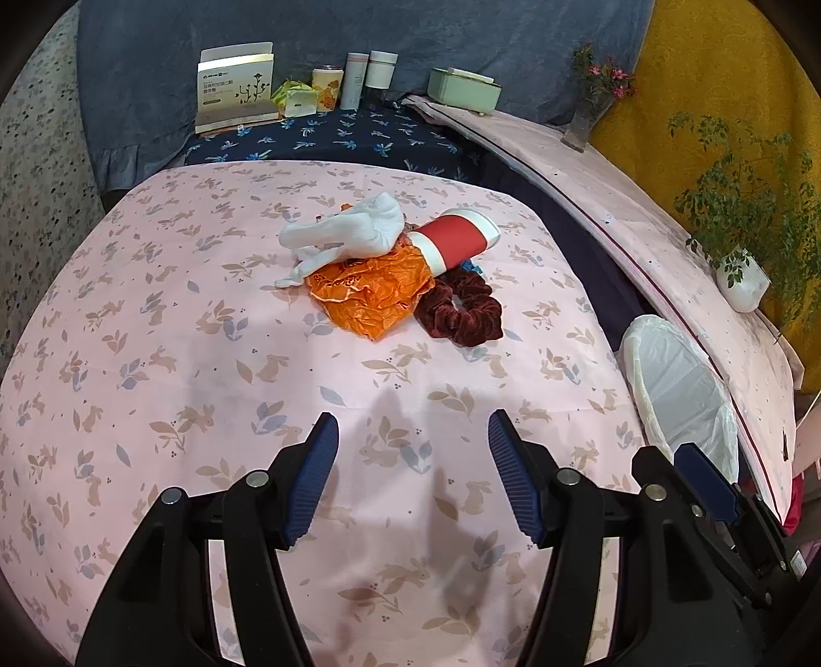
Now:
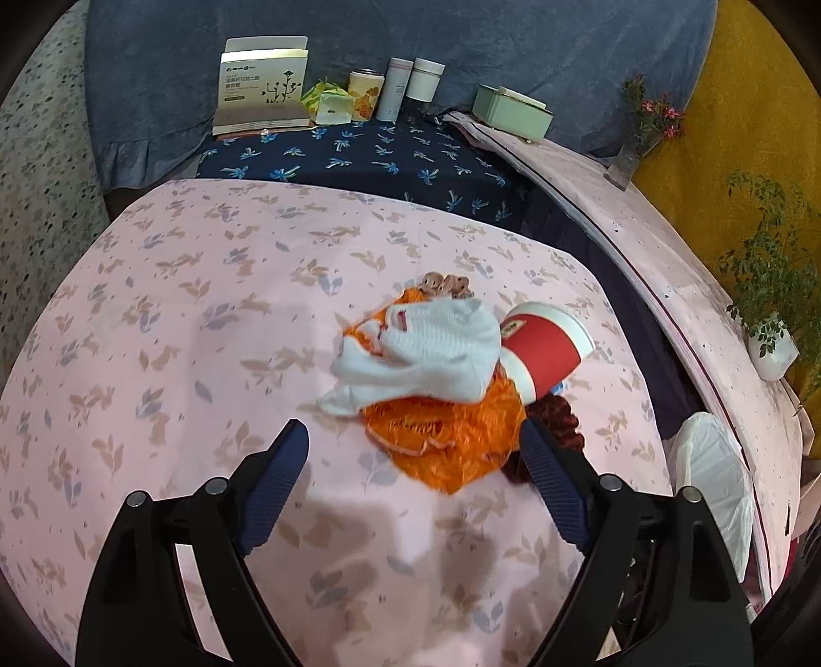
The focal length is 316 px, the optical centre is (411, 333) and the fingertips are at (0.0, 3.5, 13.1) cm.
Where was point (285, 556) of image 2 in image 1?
[240, 390]
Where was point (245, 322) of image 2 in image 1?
[226, 243]
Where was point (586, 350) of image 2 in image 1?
[492, 235]
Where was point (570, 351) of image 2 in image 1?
[477, 235]
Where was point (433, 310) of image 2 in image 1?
[354, 207]
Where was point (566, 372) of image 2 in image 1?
[475, 251]
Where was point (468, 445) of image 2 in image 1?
[384, 294]
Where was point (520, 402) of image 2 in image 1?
[425, 261]
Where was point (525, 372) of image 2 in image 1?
[435, 249]
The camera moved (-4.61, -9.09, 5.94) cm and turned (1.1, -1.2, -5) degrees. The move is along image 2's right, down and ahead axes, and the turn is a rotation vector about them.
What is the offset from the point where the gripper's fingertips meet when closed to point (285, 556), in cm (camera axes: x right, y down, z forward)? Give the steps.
Match in image 1: (240, 390)
Lens distortion: too large to triangulate
Estimated depth ≈ 13.1 cm
Right of the camera ≈ -6.9 cm
Down from the camera ≈ 12.3 cm
From the fingertips = (right, down, depth) - fingertips = (-6.9, 12.3, 13.1) - (0.0, 3.5, 13.1) = (-6.9, 8.8, 0.0) cm
Is that point where the fingertips would close? no
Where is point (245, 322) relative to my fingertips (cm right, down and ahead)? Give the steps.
Match in image 1: (226, 243)
Lens distortion: too large to triangulate
Estimated depth ≈ 21.3 cm
Right of the camera ≈ -12.4 cm
Down from the camera ≈ -0.8 cm
From the fingertips = (right, down, depth) - fingertips = (-12.4, -0.8, 21.3) - (0.0, 3.5, 13.1) = (-12.4, -4.3, 8.2) cm
Is that point where the fingertips would close? no
